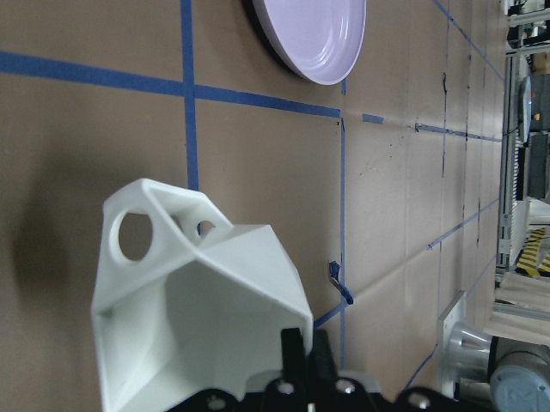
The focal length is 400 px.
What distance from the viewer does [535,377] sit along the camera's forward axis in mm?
758

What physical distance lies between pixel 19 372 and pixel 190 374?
90mm

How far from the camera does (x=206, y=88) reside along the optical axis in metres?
0.29

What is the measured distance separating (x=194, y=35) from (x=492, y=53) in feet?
4.58

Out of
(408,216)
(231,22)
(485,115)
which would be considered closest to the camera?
(231,22)

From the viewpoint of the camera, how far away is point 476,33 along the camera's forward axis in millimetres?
1102

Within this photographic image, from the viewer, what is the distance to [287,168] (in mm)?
385

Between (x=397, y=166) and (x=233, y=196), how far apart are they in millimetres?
390

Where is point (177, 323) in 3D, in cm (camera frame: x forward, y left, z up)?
(20.4, 5.2, -6.1)

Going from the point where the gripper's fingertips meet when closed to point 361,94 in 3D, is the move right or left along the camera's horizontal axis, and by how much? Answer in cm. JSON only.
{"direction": "right", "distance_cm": 9.4}

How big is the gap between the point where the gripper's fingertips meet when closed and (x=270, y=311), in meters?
0.05

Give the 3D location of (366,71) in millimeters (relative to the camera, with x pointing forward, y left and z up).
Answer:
(518, -114, 175)

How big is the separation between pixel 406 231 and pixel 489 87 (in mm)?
907

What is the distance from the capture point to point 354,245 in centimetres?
52.1

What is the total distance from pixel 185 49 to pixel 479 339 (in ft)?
3.22

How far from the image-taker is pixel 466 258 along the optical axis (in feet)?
3.84

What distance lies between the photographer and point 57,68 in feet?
0.68

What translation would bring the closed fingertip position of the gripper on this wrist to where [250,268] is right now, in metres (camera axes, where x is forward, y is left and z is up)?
(0.008, 0.024, 0.032)

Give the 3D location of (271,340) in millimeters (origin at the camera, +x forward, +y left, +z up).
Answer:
(195, 4, -66)

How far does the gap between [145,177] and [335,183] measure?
10.29 inches

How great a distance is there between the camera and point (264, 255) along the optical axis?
18.5cm

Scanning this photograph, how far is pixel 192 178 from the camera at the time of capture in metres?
0.29

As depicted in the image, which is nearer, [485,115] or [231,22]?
[231,22]

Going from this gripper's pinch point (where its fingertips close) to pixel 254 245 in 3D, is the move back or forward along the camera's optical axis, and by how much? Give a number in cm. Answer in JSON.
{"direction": "forward", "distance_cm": 2.7}

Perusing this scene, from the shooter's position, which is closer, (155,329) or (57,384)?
(155,329)

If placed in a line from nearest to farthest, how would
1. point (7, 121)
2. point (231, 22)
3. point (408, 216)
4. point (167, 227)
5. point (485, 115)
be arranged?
point (167, 227)
point (7, 121)
point (231, 22)
point (408, 216)
point (485, 115)

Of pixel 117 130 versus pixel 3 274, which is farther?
pixel 117 130
